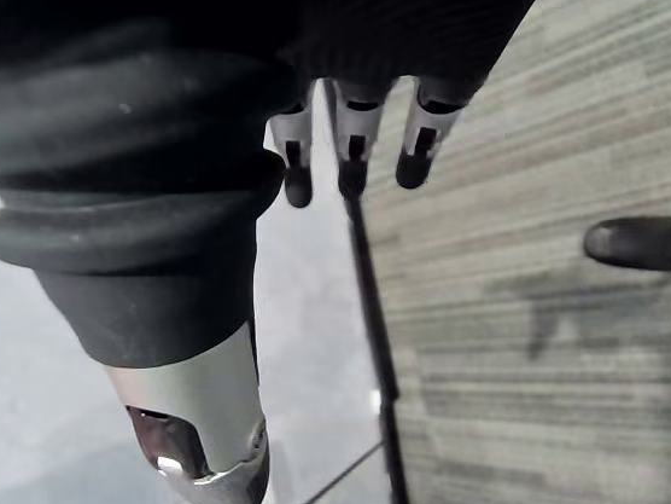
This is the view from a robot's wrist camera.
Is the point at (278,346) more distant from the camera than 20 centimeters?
yes
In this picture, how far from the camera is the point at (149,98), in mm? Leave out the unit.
44
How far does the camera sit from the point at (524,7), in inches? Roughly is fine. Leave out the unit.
3
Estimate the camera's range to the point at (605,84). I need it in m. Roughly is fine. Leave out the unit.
0.51
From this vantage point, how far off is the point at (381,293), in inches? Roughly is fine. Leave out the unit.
28
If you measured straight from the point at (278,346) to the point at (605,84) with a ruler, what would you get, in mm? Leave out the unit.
596
